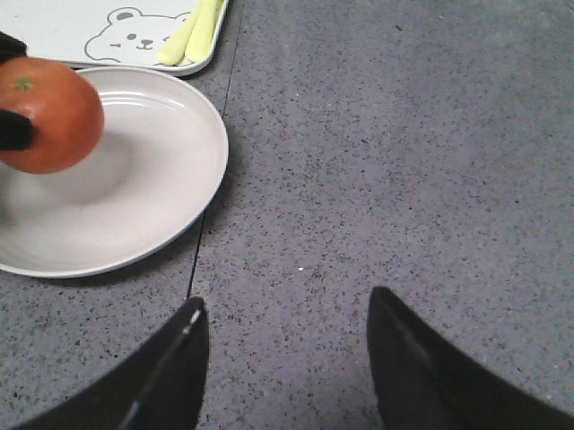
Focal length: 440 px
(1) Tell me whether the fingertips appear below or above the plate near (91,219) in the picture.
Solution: below
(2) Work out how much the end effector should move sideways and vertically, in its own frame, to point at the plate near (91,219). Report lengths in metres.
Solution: 0.138 metres to the left and 0.047 metres down
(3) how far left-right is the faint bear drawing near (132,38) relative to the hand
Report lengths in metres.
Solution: 0.153 metres to the left
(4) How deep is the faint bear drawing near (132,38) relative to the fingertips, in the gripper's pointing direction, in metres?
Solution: approximately 0.378 metres
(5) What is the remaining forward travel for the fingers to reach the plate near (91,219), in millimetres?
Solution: approximately 191 millimetres
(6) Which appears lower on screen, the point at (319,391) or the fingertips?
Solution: the point at (319,391)
